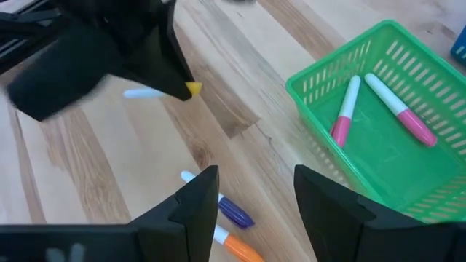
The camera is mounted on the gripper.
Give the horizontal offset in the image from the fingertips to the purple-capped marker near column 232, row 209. 12 mm to the left
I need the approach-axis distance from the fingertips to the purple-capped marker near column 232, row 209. 85 mm
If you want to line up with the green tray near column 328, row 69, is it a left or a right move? right
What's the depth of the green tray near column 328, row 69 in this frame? 215 mm
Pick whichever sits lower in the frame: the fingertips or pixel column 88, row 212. pixel column 88, row 212
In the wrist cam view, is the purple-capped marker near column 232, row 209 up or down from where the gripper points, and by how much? 90 mm down
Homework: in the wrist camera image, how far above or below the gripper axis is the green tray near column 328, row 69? 34 mm up
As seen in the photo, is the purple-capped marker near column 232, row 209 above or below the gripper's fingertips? below
